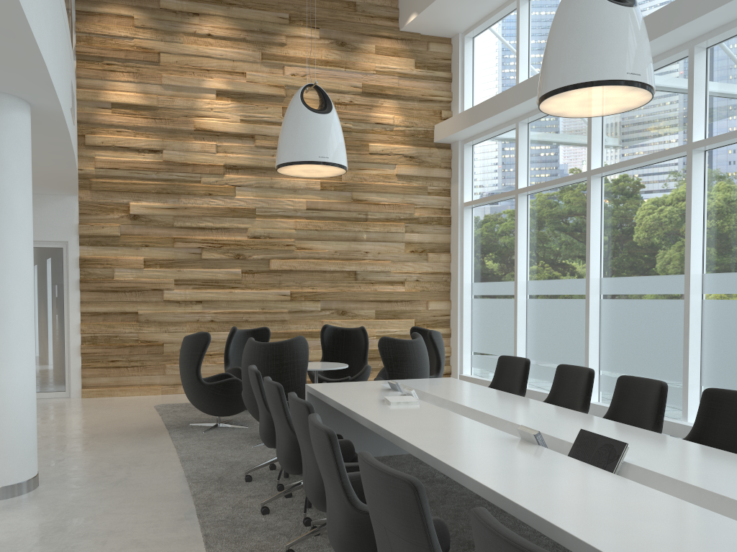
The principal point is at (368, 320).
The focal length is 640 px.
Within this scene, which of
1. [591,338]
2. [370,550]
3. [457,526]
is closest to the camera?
[370,550]

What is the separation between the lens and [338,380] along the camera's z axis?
28.3 ft

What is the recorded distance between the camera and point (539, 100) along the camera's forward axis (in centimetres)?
507

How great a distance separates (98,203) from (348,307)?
427cm

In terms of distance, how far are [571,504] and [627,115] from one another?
677cm

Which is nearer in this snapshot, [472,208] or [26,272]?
[26,272]

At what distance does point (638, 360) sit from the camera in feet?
25.5

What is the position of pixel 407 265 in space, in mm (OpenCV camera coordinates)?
(691, -963, 11250)

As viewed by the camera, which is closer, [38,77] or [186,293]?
[38,77]

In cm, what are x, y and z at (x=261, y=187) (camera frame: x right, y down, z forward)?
(-175, -218, 1045)

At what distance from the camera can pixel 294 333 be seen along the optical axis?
1067 cm

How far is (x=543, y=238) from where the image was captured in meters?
9.47

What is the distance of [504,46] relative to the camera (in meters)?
10.3

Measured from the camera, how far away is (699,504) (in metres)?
2.68

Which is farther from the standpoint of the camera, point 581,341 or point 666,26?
point 581,341

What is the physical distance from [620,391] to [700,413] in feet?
2.25

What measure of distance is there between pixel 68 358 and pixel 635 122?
8675 millimetres

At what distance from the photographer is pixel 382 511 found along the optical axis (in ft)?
7.25

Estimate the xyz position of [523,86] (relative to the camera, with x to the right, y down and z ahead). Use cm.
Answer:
(218, -329, 897)

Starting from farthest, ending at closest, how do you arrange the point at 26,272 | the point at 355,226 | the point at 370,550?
the point at 355,226 > the point at 26,272 > the point at 370,550

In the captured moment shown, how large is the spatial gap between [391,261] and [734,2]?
6331 mm

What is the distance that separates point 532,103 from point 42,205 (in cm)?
736

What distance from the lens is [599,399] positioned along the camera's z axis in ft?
27.7
